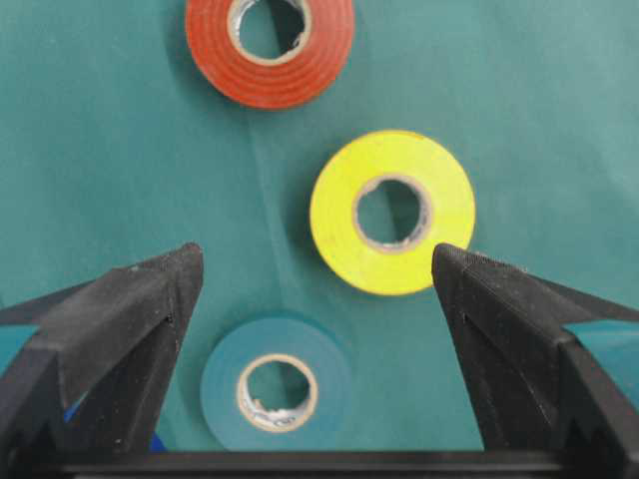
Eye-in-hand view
viewer distance to the spot at (555,419): 10.5 centimeters
measured depth of the teal roll at (275,383): 31.3 centimeters
direct distance the teal roll at (275,383)–the spot at (439,352): 8.3 centimeters
Euclidean the spot at (555,419)–the spot at (621,146): 24.2 centimeters
the spot at (621,146) distance from viewpoint: 30.7 centimeters
range the spot at (226,375) to the spot at (438,188): 13.1 centimeters
the spot at (226,375) camera range: 29.7 centimeters
